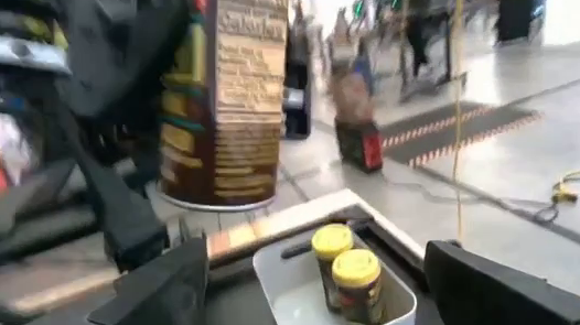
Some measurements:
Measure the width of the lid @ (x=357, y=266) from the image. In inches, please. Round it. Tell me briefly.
The physical width of the lid @ (x=357, y=266) comes out to 2 in.
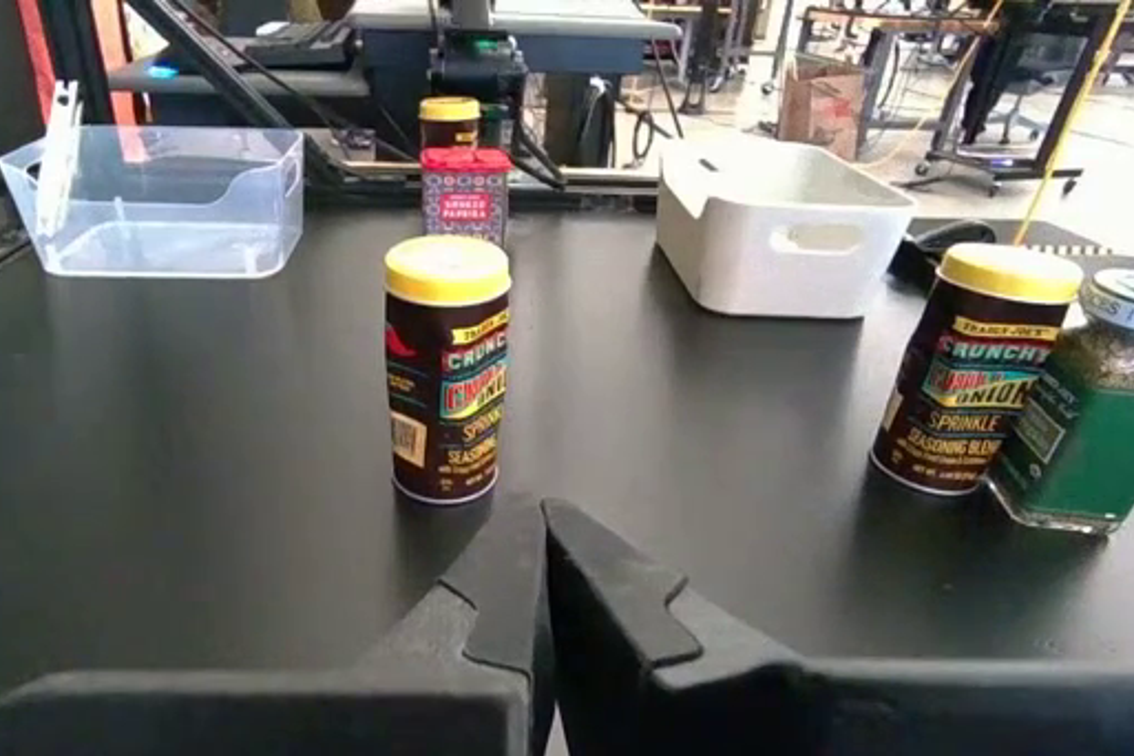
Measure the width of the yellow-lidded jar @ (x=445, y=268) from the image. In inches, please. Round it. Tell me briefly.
The physical width of the yellow-lidded jar @ (x=445, y=268) comes out to 2 in.
